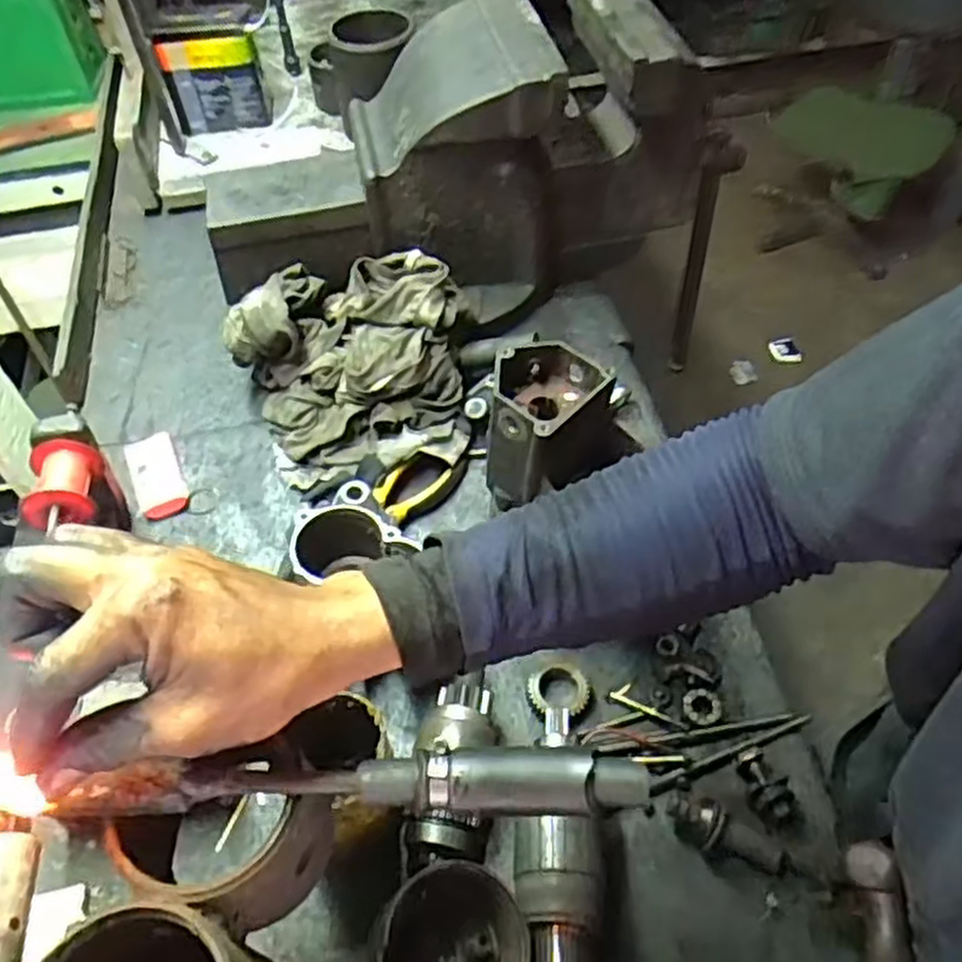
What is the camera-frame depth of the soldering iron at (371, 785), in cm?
35.1
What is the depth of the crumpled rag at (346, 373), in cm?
77.1
